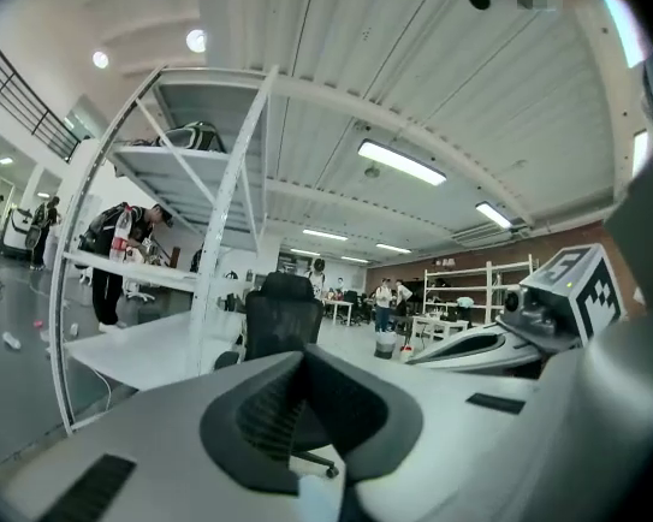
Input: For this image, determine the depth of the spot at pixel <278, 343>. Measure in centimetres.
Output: ~102 centimetres
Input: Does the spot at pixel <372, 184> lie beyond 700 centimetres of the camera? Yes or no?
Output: No
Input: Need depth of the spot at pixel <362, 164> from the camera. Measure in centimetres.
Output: ~250 centimetres
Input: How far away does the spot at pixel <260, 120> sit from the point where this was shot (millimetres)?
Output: ~746 millimetres
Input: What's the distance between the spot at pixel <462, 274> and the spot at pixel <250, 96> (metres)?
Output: ~5.77 metres
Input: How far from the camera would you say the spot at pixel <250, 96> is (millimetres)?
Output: ~606 millimetres
